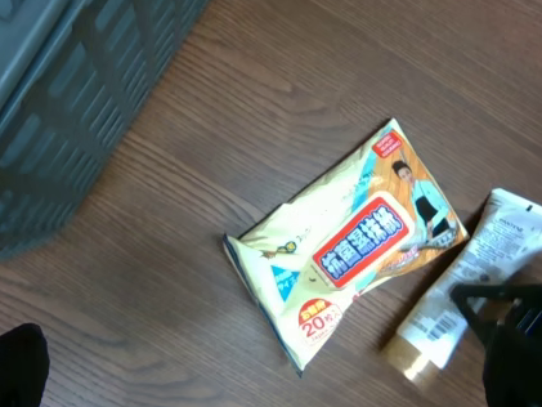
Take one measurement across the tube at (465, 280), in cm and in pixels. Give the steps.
Real span: about 20.3 cm
Edge pixels: (390, 362), (537, 205)
Span in pixels = sqrt((537 - 390)^2 + (362 - 205)^2) = 215 px
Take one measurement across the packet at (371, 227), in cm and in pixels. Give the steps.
Real span: about 19.8 cm
Edge pixels: (259, 306), (435, 183)
Span in pixels = sqrt((435 - 259)^2 + (306 - 183)^2) = 215 px
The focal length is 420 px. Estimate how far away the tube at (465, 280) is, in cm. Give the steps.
Depth = focal length * real span / span in pixels = 420 * 20.3 / 215 = 39.7 cm
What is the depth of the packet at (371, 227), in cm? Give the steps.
Depth = focal length * real span / span in pixels = 420 * 19.8 / 215 = 38.7 cm
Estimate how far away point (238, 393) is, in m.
0.380
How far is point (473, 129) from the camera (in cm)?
43.2
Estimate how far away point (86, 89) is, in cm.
21.1
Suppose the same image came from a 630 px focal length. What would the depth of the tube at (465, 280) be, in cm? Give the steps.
Depth = focal length * real span / span in pixels = 630 * 20.3 / 215 = 59.5 cm
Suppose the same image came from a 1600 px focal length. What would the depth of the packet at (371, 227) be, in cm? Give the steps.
Depth = focal length * real span / span in pixels = 1600 * 19.8 / 215 = 147.3 cm
